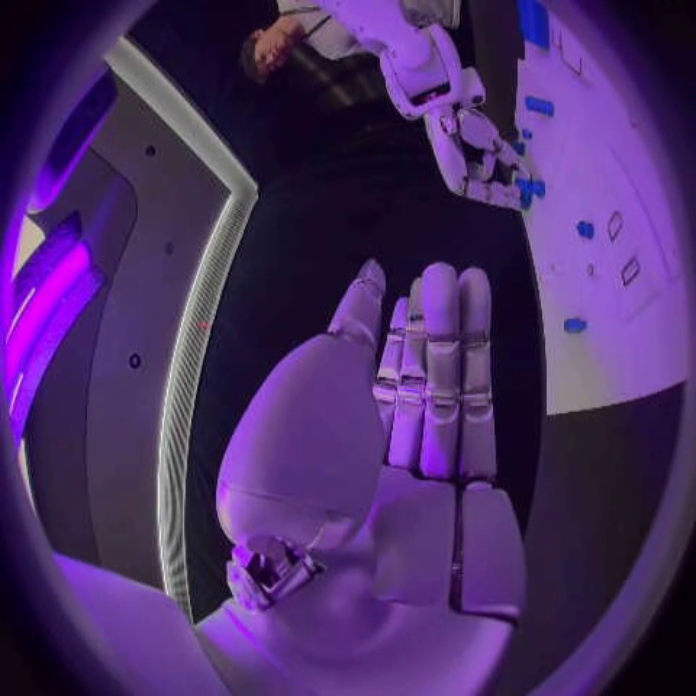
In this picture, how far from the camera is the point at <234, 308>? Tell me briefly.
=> Depth: 113.1 cm.
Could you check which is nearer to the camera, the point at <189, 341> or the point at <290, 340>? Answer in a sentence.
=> That would be the point at <290, 340>.
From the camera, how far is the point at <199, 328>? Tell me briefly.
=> 115.1 cm.
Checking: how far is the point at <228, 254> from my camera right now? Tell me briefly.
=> Roughly 132.6 cm.
